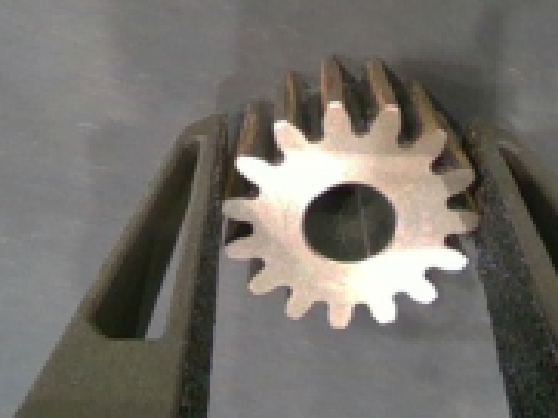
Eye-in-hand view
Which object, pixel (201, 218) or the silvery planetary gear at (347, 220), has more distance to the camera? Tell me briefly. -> The silvery planetary gear at (347, 220), I'd say.
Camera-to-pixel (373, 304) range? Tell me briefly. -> 4.9 in from the camera.
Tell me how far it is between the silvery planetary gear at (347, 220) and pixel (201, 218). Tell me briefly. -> Looks like 1.4 in.
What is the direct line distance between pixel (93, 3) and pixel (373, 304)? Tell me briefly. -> ~2.9 in
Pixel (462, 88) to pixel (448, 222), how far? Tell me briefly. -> Straight line: 1.0 in.
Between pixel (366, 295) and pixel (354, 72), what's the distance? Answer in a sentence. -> It comes to 1.6 in.
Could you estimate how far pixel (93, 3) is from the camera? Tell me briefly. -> 4.6 in or so.
